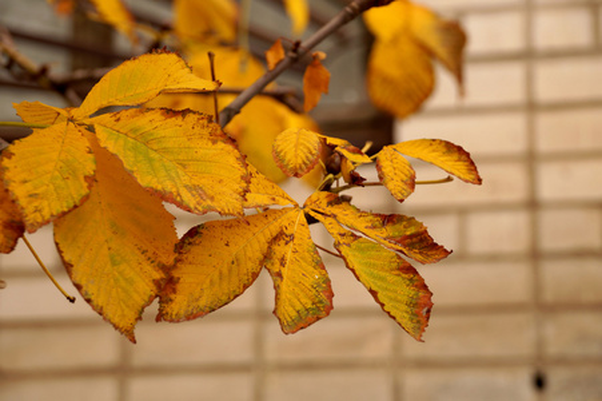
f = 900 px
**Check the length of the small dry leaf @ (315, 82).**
around 1.6 in

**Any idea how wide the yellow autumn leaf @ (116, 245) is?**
around 2.4 in

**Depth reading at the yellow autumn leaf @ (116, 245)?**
around 18.9 in

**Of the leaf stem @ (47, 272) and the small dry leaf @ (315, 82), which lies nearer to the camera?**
the leaf stem

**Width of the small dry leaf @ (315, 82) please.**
around 0.7 in

